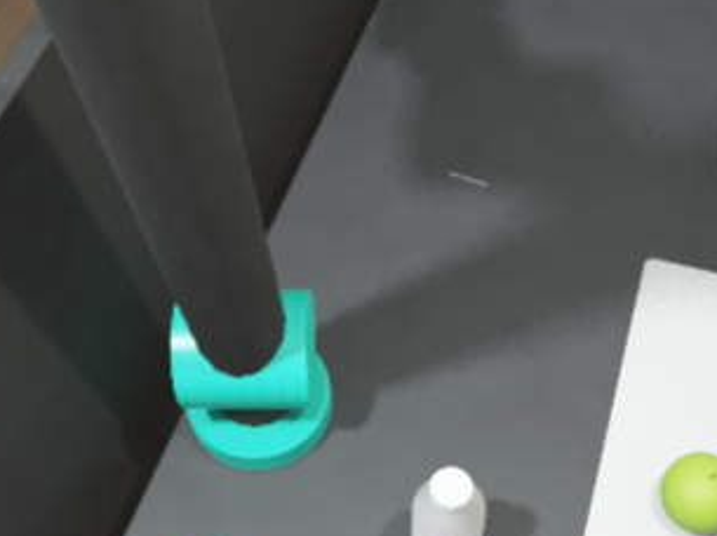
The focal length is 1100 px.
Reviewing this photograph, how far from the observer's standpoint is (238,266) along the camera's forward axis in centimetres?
70.5

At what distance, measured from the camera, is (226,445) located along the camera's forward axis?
939mm

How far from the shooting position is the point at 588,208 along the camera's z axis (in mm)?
1110

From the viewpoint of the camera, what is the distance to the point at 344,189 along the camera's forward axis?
1133 millimetres

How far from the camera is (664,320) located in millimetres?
1032

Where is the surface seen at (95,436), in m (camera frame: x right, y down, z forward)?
(-0.233, 0.149, 0.968)

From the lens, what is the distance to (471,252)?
1084mm

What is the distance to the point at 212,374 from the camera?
86.4cm

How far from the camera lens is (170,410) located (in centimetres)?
113.5

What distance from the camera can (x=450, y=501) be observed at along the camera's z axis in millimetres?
789

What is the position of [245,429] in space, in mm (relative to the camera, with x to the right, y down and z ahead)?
(-98, 140, 947)

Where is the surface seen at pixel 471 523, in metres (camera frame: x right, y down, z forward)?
(0.085, 0.192, 0.813)
